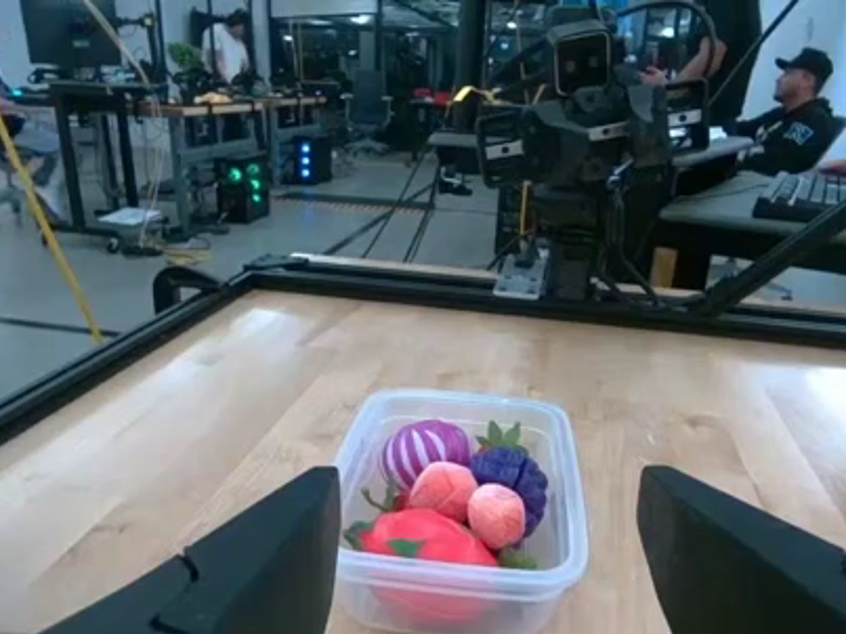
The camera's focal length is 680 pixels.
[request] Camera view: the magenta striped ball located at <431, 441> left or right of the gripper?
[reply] Left
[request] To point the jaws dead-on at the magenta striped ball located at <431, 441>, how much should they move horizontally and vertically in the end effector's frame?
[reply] Left 0.5 inches and down 4.1 inches
